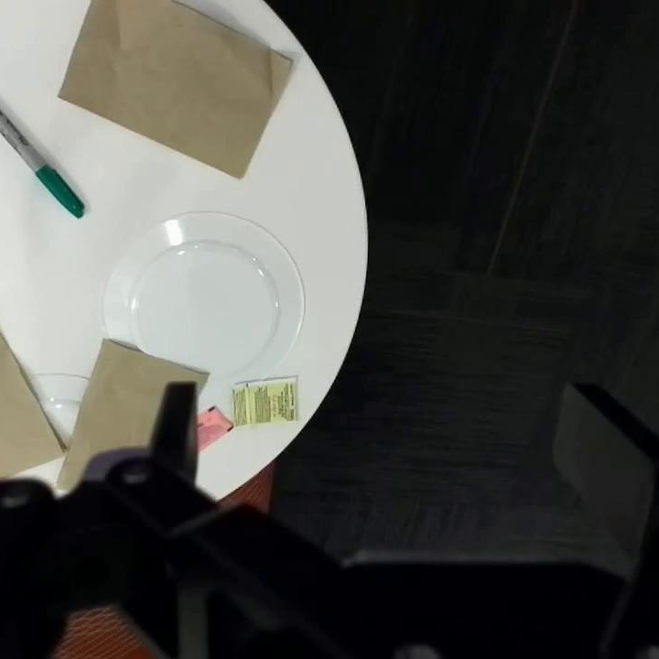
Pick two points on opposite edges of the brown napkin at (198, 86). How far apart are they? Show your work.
Actual size ≈ 16.3 cm
Edge pixels: (80, 33), (268, 118)
Apparent size = √((268 - 80)² + (118 - 33)²) = 206 px
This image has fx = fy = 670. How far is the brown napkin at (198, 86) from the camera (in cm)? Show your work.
Depth = focal length · actual size / apparent size = 670 · 16.3 / 206 = 53.0 cm
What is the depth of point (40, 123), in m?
0.54
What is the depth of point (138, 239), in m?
0.60
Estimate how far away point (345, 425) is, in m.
1.67
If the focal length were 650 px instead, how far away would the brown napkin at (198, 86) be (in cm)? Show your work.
Depth = focal length · actual size / apparent size = 650 · 16.3 / 206 = 51.4 cm
